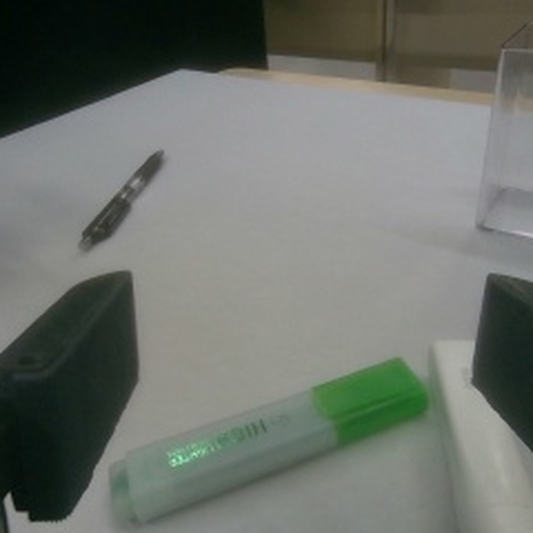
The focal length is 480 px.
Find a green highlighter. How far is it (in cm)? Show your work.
Location: (178, 471)
Edges: (111, 496), (416, 380)
Apparent size = √((416 - 111)² + (496 - 380)²) = 326 px
Real size ≈ 11.9 cm
Distance from the camera = focal length · real size / apparent size = 480 · 11.9 / 326 = 17.5 cm
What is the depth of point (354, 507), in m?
0.16
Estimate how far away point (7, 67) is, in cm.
117.9
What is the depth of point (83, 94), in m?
1.33
